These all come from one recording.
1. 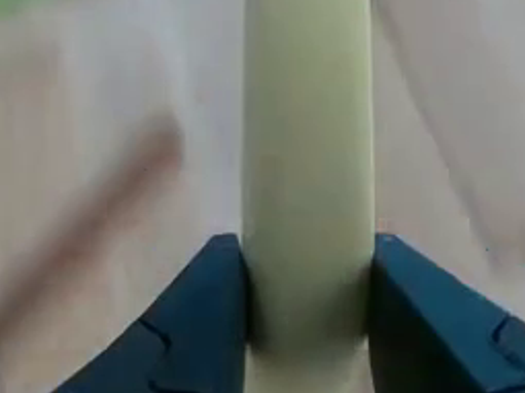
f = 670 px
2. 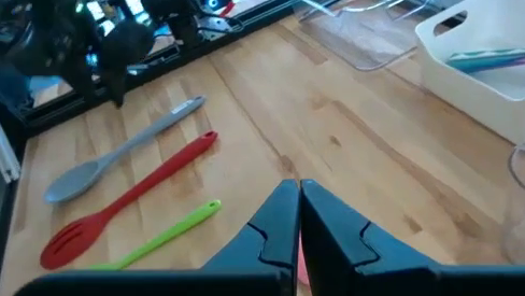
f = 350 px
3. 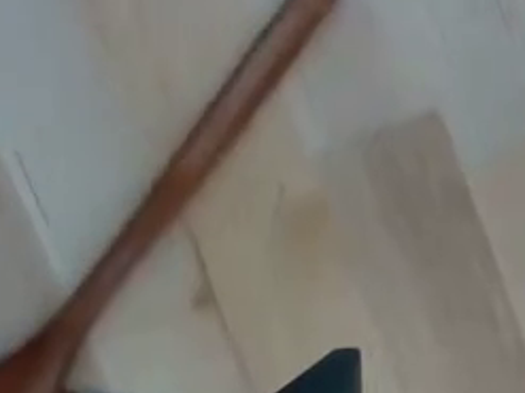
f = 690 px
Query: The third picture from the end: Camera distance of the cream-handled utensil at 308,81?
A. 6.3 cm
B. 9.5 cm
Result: B
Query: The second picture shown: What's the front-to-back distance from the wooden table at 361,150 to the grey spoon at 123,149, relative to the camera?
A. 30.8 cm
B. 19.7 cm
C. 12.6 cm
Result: C
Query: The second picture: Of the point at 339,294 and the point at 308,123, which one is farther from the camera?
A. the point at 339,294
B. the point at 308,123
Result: B
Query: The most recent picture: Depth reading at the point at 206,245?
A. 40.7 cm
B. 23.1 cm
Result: B
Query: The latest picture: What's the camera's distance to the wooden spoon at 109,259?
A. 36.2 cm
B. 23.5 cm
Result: B
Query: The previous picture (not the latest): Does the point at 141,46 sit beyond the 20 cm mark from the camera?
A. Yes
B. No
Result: A
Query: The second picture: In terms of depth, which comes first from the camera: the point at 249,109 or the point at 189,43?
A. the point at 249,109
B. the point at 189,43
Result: A
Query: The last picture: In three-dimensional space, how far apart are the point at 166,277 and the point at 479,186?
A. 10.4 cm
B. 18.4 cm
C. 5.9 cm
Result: A
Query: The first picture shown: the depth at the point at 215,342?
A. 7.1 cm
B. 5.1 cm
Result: A
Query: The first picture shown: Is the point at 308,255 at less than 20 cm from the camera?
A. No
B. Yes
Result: B
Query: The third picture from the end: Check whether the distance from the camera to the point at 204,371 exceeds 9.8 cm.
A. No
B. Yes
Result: A
